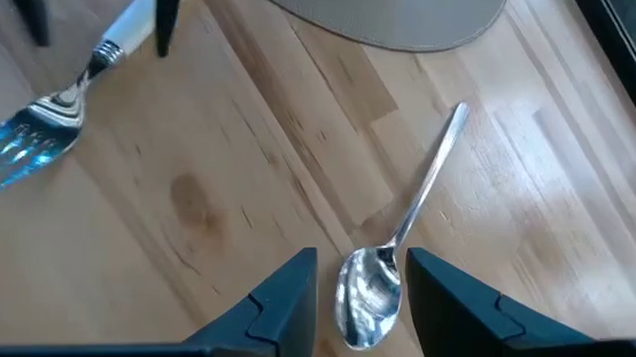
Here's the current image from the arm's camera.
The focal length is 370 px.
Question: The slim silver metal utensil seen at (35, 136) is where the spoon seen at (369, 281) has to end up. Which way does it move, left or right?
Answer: Left.

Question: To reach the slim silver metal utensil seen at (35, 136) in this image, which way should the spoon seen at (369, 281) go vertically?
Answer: Up.

